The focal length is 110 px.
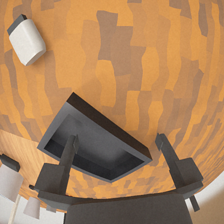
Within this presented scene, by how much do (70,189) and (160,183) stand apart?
0.740 feet

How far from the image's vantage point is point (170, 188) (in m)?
0.27

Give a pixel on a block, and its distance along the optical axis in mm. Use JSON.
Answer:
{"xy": [51, 209], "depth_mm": 319}

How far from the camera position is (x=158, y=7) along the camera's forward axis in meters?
0.07

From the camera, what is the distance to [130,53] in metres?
0.09

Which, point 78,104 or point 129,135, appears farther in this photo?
point 129,135

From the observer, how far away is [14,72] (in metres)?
0.08

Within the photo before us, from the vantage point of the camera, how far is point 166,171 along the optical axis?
0.20 metres

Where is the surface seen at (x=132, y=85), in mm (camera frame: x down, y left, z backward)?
(-26, -19, -103)

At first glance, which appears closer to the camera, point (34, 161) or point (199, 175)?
point (199, 175)

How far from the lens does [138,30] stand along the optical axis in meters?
0.08

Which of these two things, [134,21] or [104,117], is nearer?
[134,21]

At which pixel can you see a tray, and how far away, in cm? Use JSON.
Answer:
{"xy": [92, 144], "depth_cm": 13.4}

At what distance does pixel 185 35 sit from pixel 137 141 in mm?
135

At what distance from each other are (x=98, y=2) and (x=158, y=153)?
0.667 ft

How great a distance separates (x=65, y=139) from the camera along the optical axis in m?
0.13

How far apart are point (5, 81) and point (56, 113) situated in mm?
80

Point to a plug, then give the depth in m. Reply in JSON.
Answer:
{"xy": [26, 40], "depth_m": 0.059}

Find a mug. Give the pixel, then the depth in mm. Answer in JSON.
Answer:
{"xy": [11, 182], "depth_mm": 153}

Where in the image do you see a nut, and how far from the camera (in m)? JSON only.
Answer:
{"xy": [31, 187], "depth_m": 0.214}

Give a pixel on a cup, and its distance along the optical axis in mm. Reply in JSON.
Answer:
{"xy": [33, 207], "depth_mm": 266}

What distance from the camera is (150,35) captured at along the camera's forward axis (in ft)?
0.26

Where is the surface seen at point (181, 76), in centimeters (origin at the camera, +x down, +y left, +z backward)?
(-3.8, -7.4, -10.0)
